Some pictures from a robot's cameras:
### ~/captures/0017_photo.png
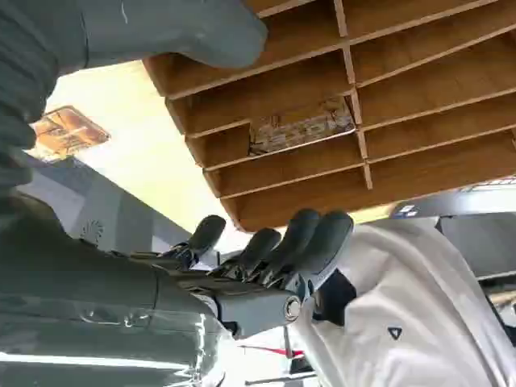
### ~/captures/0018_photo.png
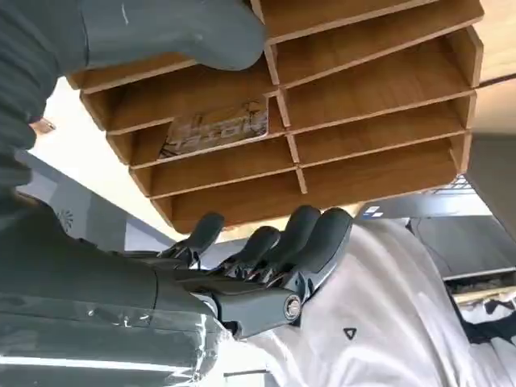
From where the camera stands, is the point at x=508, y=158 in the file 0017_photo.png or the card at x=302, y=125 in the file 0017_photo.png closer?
card at x=302, y=125 in the file 0017_photo.png

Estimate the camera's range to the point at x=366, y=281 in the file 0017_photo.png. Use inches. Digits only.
28.6

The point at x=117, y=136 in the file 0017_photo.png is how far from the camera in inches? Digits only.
14.1

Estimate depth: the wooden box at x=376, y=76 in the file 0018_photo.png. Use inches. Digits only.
7.6

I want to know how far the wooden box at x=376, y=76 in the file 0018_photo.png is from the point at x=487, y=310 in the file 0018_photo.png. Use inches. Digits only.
110.8

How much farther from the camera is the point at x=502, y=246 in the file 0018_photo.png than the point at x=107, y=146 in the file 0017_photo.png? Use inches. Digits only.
96.3

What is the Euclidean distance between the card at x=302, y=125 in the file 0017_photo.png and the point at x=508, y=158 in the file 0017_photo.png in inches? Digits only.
5.7

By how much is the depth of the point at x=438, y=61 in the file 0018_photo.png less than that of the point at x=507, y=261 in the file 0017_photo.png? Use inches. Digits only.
98.6

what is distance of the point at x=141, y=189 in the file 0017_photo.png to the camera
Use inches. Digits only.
18.2

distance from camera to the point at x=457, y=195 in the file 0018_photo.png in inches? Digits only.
23.3

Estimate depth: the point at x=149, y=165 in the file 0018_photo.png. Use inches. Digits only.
8.4

